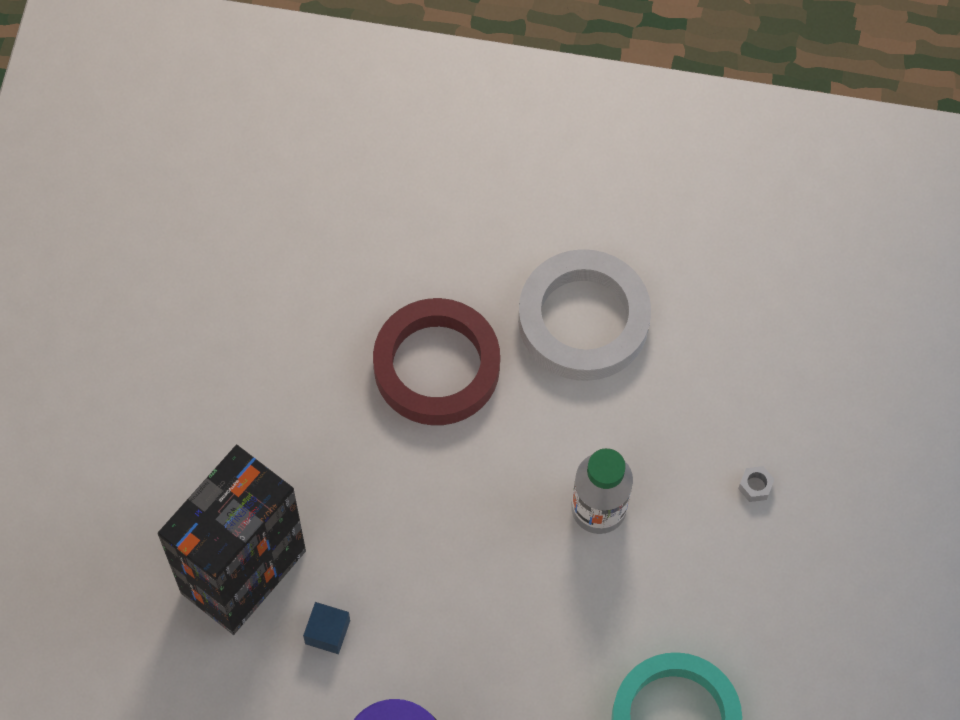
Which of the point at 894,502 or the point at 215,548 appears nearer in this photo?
the point at 215,548

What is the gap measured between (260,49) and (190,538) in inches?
21.58

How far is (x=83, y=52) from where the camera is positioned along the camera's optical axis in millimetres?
2003

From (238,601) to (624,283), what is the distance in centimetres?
43.7

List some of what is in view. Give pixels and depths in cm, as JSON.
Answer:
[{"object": "bottle", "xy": [601, 491], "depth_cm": 175.3}, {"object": "nut", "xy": [761, 475], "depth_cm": 184.0}]

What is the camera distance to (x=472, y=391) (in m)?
1.850

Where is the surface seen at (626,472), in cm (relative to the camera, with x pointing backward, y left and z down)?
(-176.2, -11.8, 9.1)

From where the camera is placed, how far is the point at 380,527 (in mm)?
1827

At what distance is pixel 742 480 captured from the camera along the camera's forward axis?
1.833m

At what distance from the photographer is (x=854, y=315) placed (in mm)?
1908

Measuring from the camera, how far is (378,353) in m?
1.863

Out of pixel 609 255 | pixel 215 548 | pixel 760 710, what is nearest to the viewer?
pixel 215 548

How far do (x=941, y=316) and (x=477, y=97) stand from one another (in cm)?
46.0

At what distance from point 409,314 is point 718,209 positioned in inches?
11.72

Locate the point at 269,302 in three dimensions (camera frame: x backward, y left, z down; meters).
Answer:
(-1.907, 0.184, -0.050)

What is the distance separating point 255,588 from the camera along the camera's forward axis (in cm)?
175.7

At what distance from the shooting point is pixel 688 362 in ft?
6.198

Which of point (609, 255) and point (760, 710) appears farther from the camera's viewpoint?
point (609, 255)
